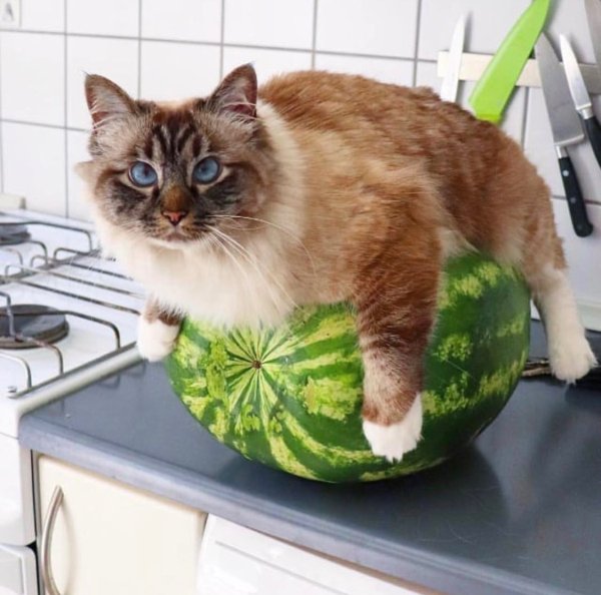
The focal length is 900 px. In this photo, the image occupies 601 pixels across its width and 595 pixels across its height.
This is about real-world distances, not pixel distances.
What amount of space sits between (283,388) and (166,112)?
11.7 inches

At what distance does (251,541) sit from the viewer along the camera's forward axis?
0.93 m

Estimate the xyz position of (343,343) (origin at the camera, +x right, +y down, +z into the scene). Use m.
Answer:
(0.04, 0.05, 0.89)

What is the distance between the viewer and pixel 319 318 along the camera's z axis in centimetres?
90

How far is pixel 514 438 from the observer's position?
108 centimetres

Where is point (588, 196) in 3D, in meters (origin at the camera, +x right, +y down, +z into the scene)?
(0.45, -0.16, 1.41)

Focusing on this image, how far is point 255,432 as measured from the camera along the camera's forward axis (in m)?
0.93

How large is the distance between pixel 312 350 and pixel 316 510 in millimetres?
165

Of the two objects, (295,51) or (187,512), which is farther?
(295,51)

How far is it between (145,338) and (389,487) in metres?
0.32

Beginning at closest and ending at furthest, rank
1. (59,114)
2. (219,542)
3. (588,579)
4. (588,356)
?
1. (588,579)
2. (219,542)
3. (588,356)
4. (59,114)

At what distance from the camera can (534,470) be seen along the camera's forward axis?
3.29ft

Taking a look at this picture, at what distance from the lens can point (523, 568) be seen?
32.2 inches

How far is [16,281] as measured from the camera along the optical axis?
1458 millimetres

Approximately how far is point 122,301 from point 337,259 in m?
0.65

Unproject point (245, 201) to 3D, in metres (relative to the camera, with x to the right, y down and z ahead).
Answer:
(-0.05, -0.09, 0.88)

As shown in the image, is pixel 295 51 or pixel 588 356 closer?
pixel 588 356

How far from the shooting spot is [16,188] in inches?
78.4

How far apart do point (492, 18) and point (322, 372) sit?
30.6 inches

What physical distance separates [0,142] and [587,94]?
1271mm

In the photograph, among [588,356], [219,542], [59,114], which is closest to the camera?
[219,542]

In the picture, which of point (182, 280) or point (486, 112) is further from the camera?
point (486, 112)

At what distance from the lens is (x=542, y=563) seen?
32.6 inches
